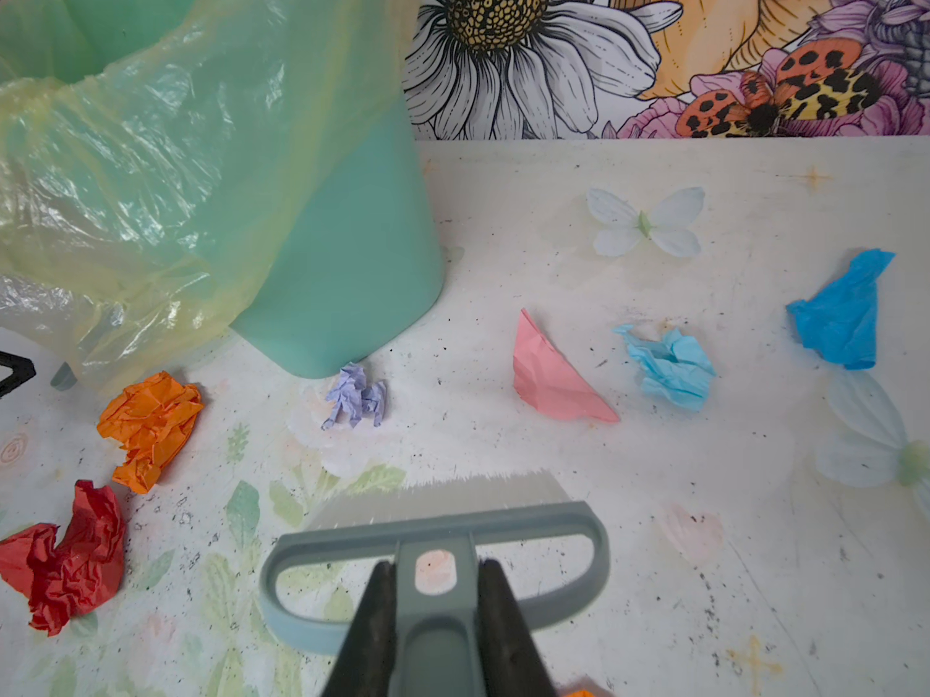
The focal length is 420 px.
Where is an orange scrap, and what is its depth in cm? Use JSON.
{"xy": [150, 417], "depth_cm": 39.2}
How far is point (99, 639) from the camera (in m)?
0.328
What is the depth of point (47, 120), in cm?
15.6
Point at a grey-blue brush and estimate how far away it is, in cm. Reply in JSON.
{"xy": [443, 621], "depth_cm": 7.2}
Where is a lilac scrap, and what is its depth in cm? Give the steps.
Location: (357, 399)
Edge pixels: (352, 426), (361, 367)
Size in the image = √((361 − 352)² + (426 − 367)²) = 60 px
Actual size ≈ 4.7 cm
Distance from the camera = focal length × actual size / size in the image = 420 × 4.7 / 60 = 32.9 cm
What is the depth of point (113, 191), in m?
0.156
